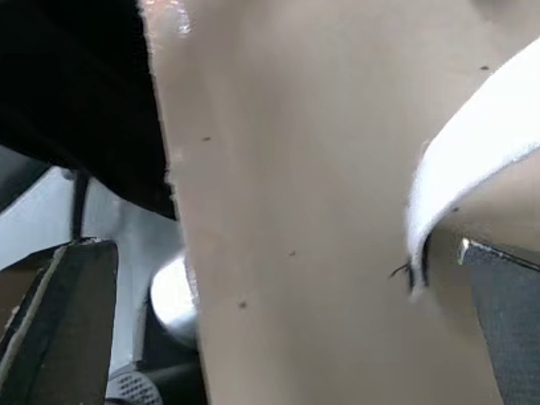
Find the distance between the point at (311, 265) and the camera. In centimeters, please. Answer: 15.3cm
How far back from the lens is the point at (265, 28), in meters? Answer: 0.203m
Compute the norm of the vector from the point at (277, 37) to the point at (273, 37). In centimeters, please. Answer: 0.2cm
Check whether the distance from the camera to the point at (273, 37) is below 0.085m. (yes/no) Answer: no
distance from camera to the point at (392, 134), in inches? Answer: 6.0in
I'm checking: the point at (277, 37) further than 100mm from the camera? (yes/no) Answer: yes
